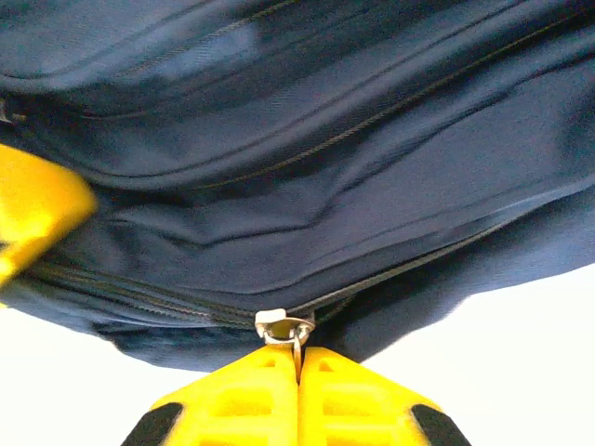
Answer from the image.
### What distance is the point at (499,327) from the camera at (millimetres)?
138 mm

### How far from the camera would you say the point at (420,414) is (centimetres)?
6 cm

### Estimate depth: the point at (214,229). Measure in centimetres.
12 cm

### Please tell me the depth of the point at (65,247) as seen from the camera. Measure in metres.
0.12 m

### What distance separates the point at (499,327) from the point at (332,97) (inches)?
4 in

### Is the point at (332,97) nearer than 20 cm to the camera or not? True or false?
True

